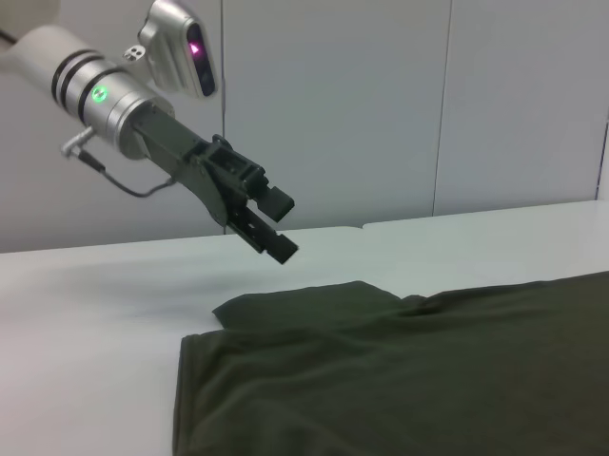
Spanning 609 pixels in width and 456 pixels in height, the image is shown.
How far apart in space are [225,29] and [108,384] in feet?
1.892

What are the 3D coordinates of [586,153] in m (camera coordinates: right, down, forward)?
(0.551, -0.152, 1.158)

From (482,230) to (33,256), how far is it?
0.648 metres

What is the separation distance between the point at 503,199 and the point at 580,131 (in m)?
0.210

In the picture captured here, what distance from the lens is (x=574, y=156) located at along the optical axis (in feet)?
3.766

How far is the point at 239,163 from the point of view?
1.584 feet

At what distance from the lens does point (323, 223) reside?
97.0 centimetres

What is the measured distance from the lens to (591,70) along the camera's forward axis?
3.632 ft

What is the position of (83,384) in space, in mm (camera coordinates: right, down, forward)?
(-165, 113, 424)

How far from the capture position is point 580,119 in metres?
1.129

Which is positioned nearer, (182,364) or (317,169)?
(182,364)

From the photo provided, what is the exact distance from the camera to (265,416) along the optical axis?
1.195ft

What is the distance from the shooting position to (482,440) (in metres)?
0.345

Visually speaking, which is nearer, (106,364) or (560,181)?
(106,364)

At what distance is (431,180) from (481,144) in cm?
11.9

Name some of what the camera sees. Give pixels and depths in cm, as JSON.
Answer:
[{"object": "pale panelled wall", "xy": [381, 105], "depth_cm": 96.1}]

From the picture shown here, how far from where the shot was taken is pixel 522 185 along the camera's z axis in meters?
1.119
